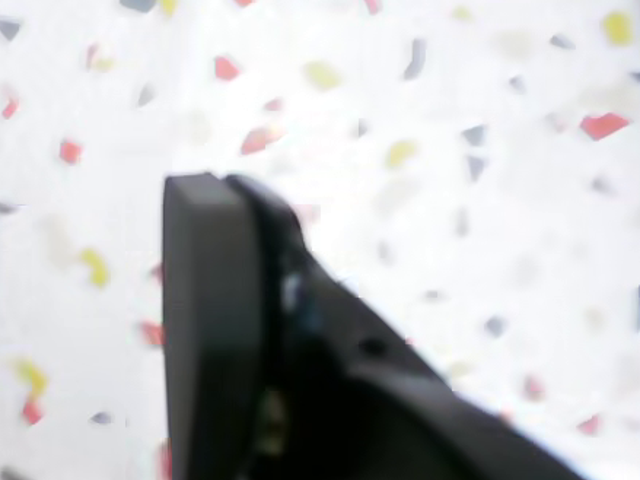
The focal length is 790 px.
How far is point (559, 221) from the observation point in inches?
10.50

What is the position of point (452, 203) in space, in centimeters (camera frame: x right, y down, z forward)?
(3.7, -1.1, 25.7)

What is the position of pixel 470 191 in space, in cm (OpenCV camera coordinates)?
(4.2, -1.4, 26.0)

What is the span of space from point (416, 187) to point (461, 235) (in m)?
0.02

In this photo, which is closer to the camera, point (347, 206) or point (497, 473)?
point (497, 473)

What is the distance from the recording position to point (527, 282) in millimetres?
259

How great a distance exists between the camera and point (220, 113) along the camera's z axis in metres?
0.24

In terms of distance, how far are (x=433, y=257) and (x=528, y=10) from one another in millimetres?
87

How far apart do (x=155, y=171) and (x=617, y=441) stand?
0.15 m

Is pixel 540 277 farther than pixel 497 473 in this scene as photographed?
Yes

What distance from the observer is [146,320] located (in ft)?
0.73

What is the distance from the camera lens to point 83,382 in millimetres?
213

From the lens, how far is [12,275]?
8.39 inches

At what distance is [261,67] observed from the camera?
248 mm

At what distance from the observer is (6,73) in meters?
0.22

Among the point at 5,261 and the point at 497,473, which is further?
the point at 5,261

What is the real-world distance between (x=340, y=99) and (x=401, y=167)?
27mm

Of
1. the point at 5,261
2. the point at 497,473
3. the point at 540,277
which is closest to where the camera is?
the point at 497,473

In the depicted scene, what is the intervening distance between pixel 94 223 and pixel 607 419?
158mm

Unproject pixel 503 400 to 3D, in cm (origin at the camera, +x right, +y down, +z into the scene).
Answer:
(5.0, 4.6, 24.9)

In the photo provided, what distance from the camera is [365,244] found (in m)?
0.25

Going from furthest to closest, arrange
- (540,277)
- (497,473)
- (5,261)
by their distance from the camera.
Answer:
(540,277) > (5,261) > (497,473)

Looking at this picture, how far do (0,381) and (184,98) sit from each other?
0.328 ft
